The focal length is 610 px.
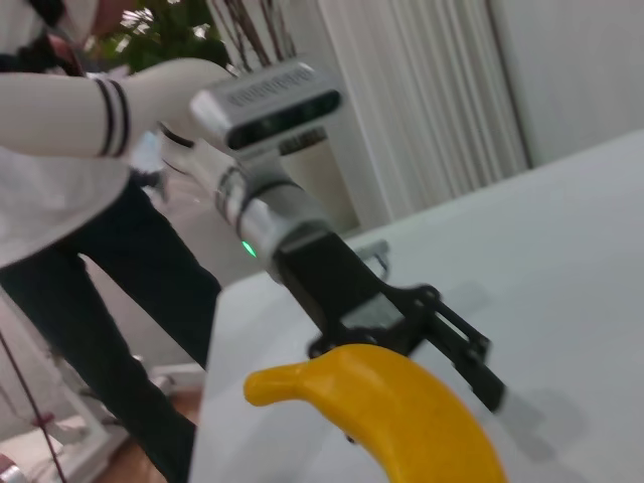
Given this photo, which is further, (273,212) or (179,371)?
(179,371)

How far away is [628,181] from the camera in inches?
24.27

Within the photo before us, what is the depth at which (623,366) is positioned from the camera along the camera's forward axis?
38.8 cm

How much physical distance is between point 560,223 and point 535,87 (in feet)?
2.848

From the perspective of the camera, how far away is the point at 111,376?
4.139 feet

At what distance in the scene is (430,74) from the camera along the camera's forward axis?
152.1cm

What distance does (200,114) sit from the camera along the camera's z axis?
0.407 metres

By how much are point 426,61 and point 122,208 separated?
0.809 m

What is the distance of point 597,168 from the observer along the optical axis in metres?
0.671

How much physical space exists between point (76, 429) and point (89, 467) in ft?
0.638

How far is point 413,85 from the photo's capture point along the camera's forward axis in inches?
60.92

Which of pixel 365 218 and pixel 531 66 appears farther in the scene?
pixel 365 218

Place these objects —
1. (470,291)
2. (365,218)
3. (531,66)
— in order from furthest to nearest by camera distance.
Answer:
(365,218)
(531,66)
(470,291)

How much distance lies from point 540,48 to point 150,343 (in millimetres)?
1686

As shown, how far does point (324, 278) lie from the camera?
396 millimetres

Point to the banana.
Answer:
[393, 412]

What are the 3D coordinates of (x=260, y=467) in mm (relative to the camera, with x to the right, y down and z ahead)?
(-48, 157, 429)

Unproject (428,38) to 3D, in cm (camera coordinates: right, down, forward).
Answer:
(24.0, -49.3, 147.8)
